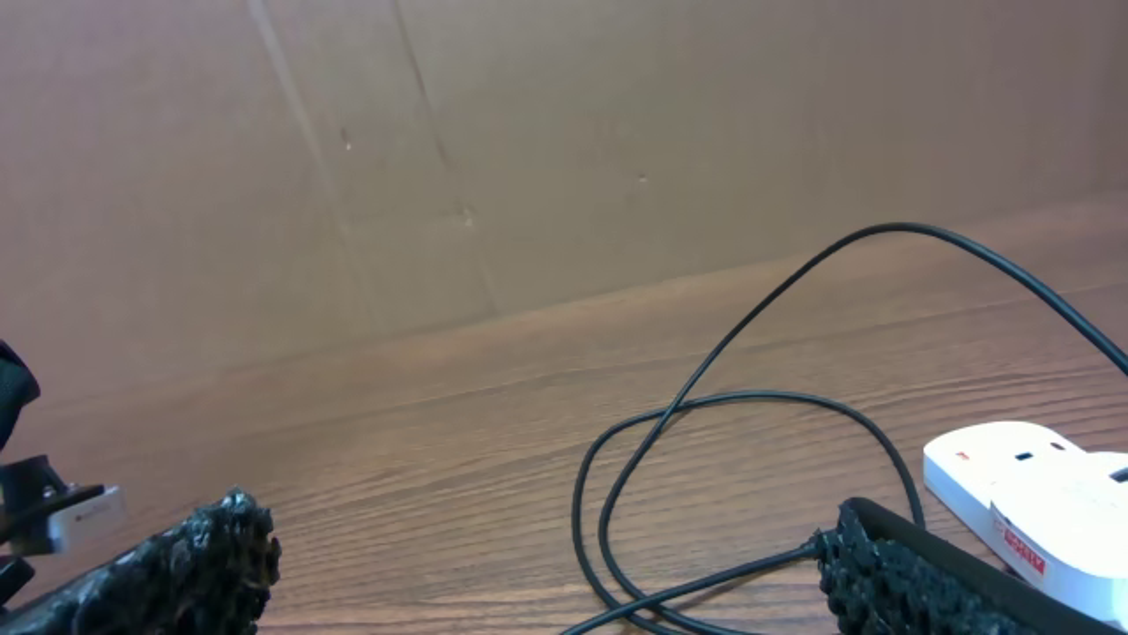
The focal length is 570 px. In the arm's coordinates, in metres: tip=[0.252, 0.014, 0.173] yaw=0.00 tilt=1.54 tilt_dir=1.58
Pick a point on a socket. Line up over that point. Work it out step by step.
Socket: pixel (1040, 494)
Spot straight below the gripper: below the image
Gap right in the image ≈ 0.163 m
Gap up in the image ≈ 0.103 m
Image right, in the arm's axes = (cos(yaw), sin(yaw)) = (cos(0.00), sin(0.00)) = (1.000, 0.000)
Image up, in the arm's axes = (-sin(yaw), cos(yaw)) = (0.000, 1.000)
Move = gap right × image right + gap up × image up = 0.163 × (1.000, 0.000) + 0.103 × (0.000, 1.000) = (0.163, 0.103) m
Target = tip + move = (0.252, 0.014) + (0.163, 0.103) = (0.415, 0.117) m
Distance to move = √(0.163² + 0.103²) = 0.193 m
Lined up before the move (within 0.02 m)? 0.193 ≥ 0.02, so no
